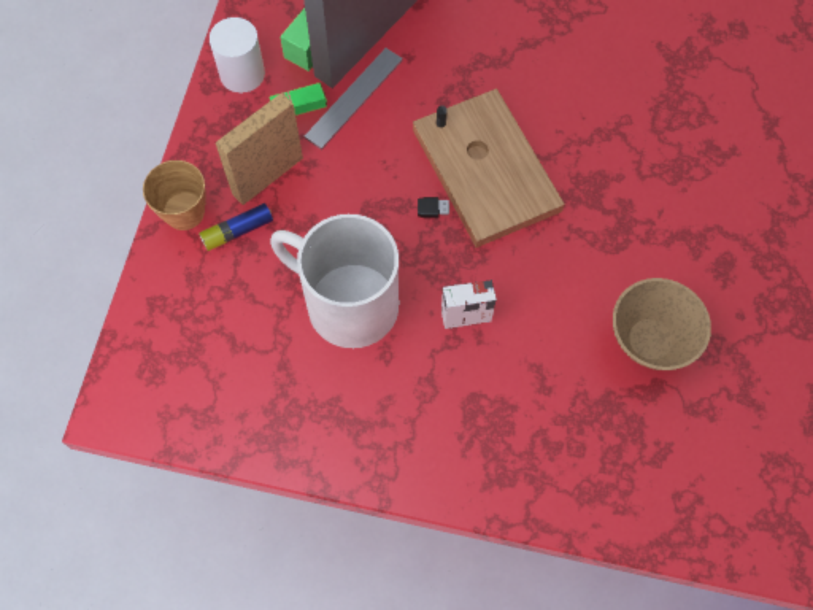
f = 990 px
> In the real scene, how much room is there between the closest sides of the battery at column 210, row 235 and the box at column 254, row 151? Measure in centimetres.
1.2 cm
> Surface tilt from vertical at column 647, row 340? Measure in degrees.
90 deg
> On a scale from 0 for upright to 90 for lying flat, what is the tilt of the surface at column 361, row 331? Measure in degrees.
0 deg
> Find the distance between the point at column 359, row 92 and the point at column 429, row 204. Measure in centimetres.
13.8 cm
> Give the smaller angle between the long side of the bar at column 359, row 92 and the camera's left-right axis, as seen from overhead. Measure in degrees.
53 deg
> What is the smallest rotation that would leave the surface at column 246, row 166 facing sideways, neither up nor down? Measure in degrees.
0 deg
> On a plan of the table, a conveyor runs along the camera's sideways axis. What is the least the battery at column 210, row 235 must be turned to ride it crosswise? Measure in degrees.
61 deg
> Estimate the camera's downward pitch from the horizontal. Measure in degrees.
68 deg
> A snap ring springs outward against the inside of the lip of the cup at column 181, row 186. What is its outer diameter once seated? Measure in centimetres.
5.1 cm
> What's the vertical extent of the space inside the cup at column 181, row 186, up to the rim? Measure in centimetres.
4.4 cm
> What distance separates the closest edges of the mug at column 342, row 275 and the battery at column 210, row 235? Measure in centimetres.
4.9 cm
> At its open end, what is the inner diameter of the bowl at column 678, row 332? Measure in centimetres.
7.6 cm
